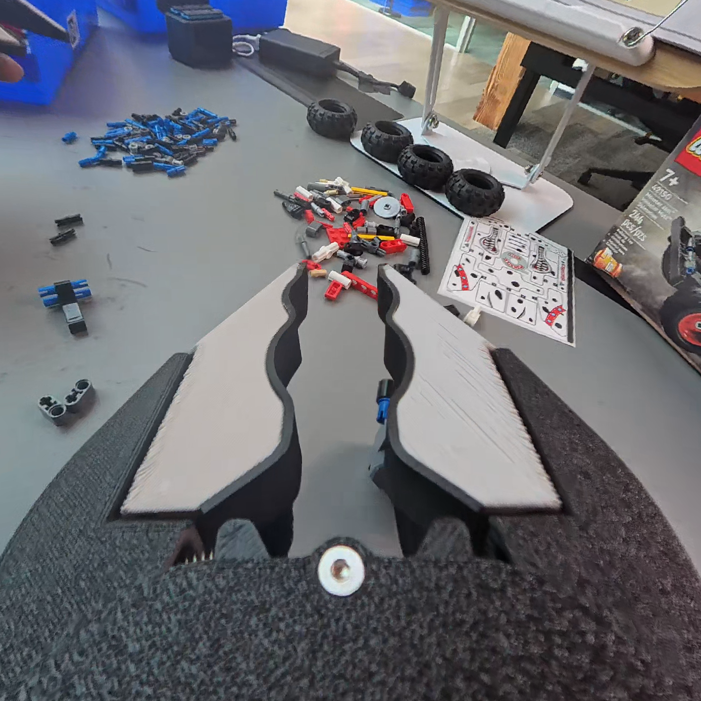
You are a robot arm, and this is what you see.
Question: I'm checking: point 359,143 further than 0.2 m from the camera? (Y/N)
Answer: Y.

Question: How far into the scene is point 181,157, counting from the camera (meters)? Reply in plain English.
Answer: Relative to the camera, point 181,157 sits at a depth of 0.34 m.

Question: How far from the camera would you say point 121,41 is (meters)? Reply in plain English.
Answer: The distance between the lens and point 121,41 is 0.49 m.

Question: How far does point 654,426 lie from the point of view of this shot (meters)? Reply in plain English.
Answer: Relative to the camera, point 654,426 sits at a depth of 0.27 m.

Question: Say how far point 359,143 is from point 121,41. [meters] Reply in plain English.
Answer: Point 359,143 and point 121,41 are 0.36 m apart.

